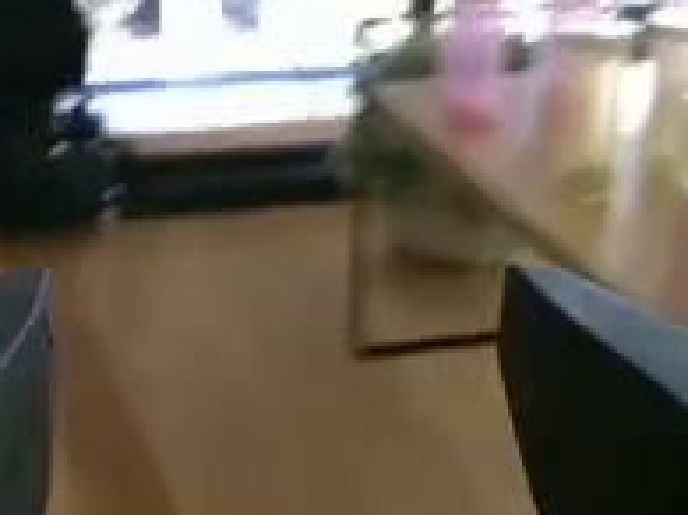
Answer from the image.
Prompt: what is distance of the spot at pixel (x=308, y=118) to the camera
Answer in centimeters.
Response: I'd estimate 91.5 centimeters.

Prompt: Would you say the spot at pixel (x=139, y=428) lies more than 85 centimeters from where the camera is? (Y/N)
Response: N.

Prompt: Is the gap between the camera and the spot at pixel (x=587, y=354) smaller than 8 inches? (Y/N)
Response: Y.

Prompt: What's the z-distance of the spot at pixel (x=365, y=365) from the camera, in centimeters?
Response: Roughly 60.6 centimeters from the viewpoint.

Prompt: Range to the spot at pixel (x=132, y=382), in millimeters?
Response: Close to 579 millimeters.

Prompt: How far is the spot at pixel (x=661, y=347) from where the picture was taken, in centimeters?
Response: 9.1 centimeters or so.

